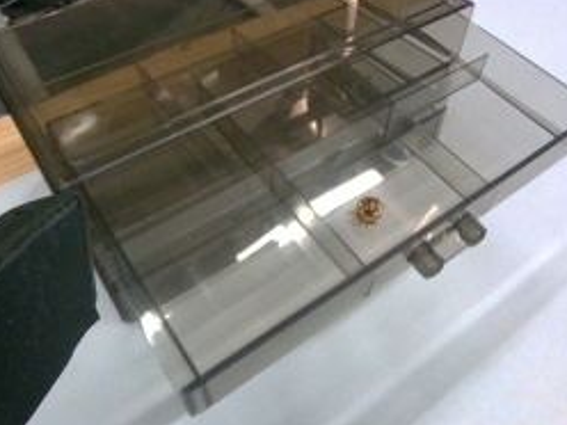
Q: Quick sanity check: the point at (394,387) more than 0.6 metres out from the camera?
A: No.
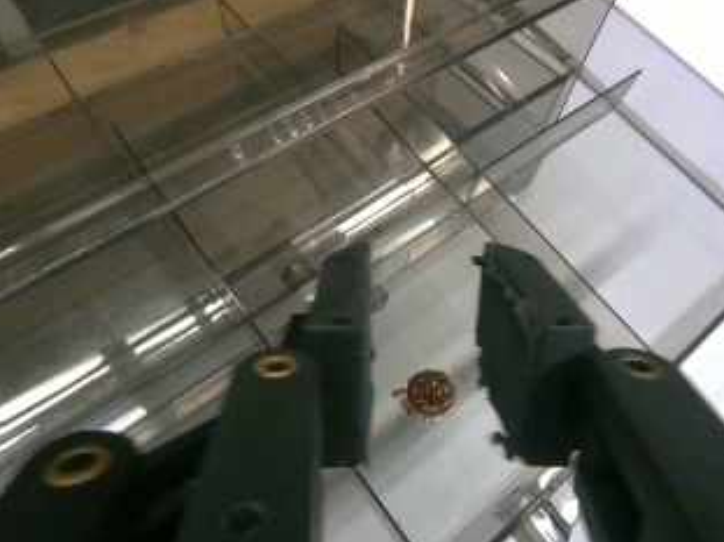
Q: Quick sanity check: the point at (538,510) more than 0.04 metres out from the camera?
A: Yes.
